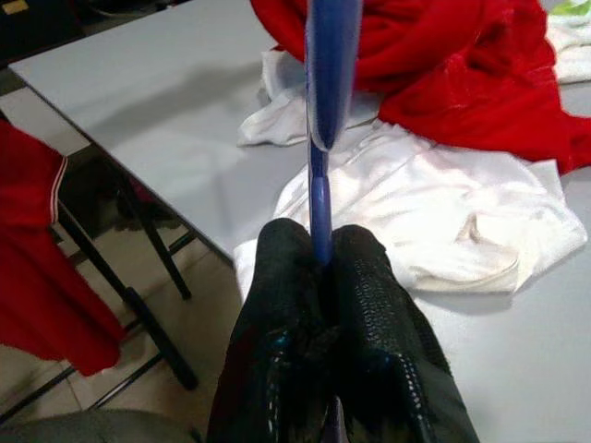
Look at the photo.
Operator: Which has the lower depth value, the surface at [232, 242] or the surface at [288, 300]?
Robot: the surface at [288, 300]
Operator: Which has the lower depth value, the surface at [367, 58] or the surface at [266, 280]?
Robot: the surface at [266, 280]
Operator: Which has the lower depth value, the surface at [544, 302] or the surface at [149, 136]?
Robot: the surface at [544, 302]
